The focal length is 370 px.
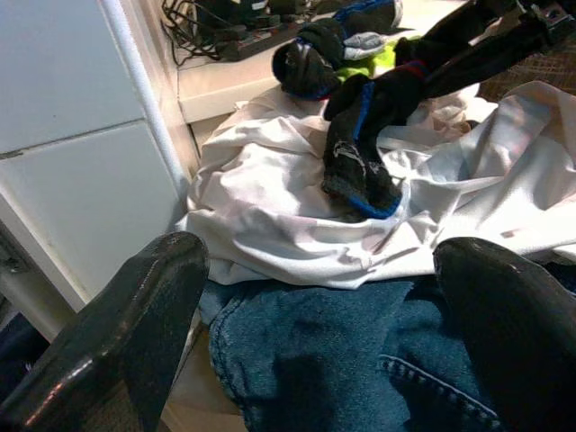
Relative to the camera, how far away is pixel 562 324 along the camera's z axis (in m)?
0.06

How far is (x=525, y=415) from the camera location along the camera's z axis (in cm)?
6.8

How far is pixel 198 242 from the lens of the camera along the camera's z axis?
0.308 feet

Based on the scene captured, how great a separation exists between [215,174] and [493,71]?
211 millimetres

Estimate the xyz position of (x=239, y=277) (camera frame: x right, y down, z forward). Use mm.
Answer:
(-36, 41, 249)

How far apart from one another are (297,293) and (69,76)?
0.736 feet

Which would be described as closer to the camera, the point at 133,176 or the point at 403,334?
the point at 403,334

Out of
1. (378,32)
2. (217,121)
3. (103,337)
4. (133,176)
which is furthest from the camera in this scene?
(217,121)

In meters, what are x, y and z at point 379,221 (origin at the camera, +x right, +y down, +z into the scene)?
(0.055, 0.002, 0.232)

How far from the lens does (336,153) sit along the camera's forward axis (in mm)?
238

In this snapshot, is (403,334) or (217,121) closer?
(403,334)

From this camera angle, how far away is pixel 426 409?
220 mm

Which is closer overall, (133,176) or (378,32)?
(133,176)

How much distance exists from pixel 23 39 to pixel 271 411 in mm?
290

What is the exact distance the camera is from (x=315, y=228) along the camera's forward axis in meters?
0.23

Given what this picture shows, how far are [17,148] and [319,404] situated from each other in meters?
0.28

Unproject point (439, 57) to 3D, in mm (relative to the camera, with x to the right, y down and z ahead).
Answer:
(111, -121, 272)

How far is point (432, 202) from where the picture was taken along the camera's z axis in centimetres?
24.5

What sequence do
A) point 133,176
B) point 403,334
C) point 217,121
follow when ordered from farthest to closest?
point 217,121
point 133,176
point 403,334

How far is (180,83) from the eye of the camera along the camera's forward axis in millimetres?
569

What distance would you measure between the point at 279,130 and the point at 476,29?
0.17m

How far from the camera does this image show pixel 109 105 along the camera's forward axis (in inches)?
10.98
